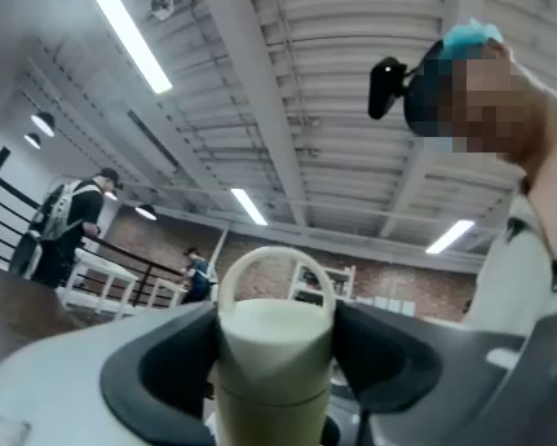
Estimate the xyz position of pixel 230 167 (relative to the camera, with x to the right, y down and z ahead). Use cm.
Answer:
(-82.4, -96.0, 321.0)

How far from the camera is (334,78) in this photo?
57.47 inches

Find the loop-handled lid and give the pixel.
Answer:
(272, 323)

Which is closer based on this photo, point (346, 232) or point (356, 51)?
point (356, 51)

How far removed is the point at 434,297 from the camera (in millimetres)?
3056

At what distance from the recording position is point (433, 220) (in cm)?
245.2

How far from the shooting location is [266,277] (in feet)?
13.252

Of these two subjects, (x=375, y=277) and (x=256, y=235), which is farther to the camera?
(x=256, y=235)

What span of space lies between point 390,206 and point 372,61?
206.0 centimetres

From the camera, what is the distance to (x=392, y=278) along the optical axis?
342.9 cm

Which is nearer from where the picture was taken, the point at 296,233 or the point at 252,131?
the point at 252,131

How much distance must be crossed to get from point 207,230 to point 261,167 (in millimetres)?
2507

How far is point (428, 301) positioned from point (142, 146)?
5.838 metres

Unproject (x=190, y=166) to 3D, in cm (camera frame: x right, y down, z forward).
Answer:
(-151.8, -97.6, 308.8)

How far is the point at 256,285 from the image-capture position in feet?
13.131

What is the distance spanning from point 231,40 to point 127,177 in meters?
4.871

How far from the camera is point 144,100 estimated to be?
198.6 centimetres

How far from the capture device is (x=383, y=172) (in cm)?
234.6
